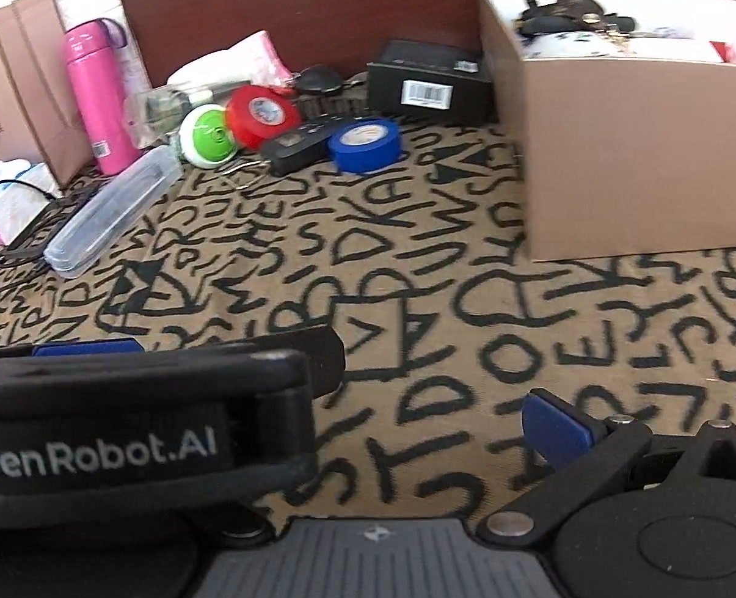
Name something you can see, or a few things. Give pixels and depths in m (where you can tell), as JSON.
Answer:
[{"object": "clear plastic case", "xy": [114, 214]}, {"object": "red tape roll", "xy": [262, 117], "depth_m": 0.401}, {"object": "black box", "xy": [429, 82], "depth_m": 0.339}, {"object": "pink bottle", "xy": [99, 98], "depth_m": 0.439}, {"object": "blue tape roll", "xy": [364, 146], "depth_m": 0.337}, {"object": "open cardboard box", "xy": [670, 131], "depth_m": 0.169}]

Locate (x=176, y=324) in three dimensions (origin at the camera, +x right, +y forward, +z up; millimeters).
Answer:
(-116, 260, -16)

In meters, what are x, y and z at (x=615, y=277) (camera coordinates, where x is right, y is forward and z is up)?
(0.134, 0.221, 0.011)

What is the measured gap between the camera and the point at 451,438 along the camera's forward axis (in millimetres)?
179

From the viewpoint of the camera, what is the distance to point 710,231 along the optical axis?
0.208 metres

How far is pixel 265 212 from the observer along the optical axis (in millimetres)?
326

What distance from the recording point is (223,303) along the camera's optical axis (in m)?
0.263

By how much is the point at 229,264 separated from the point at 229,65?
26.7 centimetres

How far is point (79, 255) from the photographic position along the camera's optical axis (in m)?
0.327

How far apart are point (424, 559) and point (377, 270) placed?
0.214 metres

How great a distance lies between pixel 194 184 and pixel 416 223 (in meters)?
0.221

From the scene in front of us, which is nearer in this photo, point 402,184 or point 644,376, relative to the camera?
point 644,376

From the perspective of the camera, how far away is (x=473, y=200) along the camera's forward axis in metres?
0.294

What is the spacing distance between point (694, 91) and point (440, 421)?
0.618 ft

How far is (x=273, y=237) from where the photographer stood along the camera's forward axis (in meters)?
0.301

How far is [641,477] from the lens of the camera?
0.076m

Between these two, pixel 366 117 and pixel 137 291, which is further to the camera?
pixel 366 117

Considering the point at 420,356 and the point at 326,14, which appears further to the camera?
the point at 326,14
